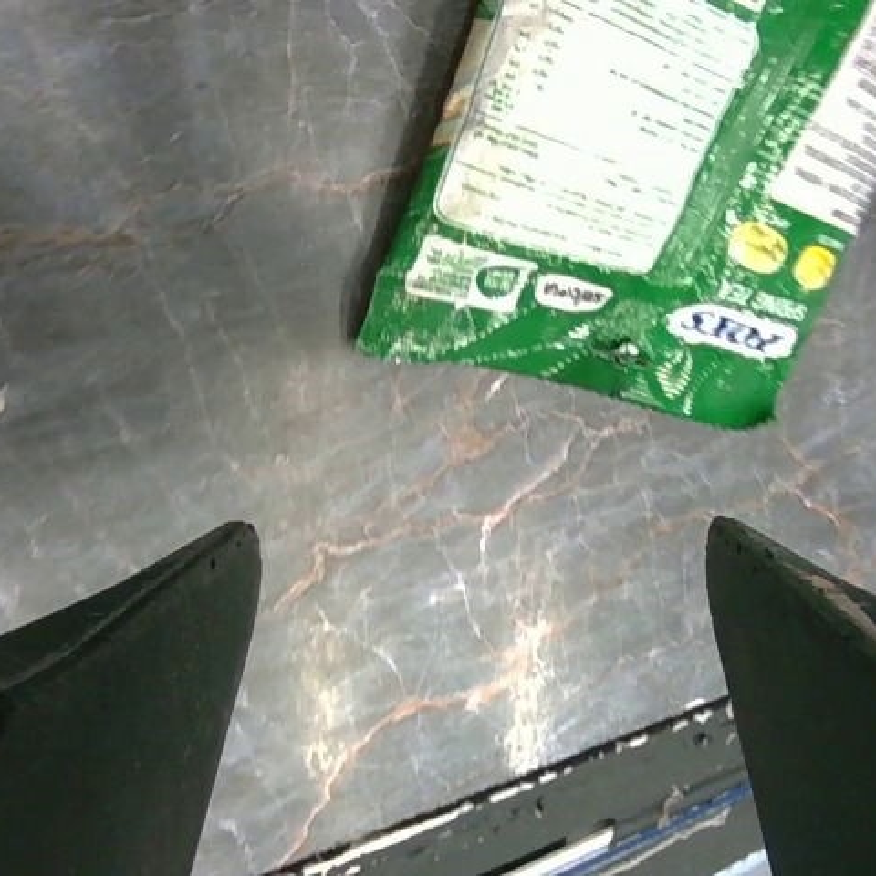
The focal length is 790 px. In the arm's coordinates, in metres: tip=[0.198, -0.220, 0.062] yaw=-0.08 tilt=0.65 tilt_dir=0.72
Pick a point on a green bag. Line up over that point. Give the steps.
Green bag: at (667, 135)
Going straight down, the gripper lands at: (375, 436)
Offset right in the image ~ 0.062 m
Offset up in the image ~ 0.068 m
Image right, in the arm's axes = (cos(yaw), sin(yaw)) = (cos(-0.08), sin(-0.08)) = (0.997, -0.080)
Image up, in the arm's axes = (-sin(yaw), cos(yaw)) = (0.080, 0.997)
Move = offset right * image right + offset up * image up = 0.062 * (0.997, -0.080) + 0.068 * (0.080, 0.997) = (0.067, 0.063) m
Goal = tip + move = (0.198, -0.220) + (0.067, 0.063) = (0.265, -0.157) m
Distance to move = sqrt(0.067**2 + 0.063**2) = 0.092 m
Already lined up (within 0.02 m)? 0.092 >= 0.02, so no
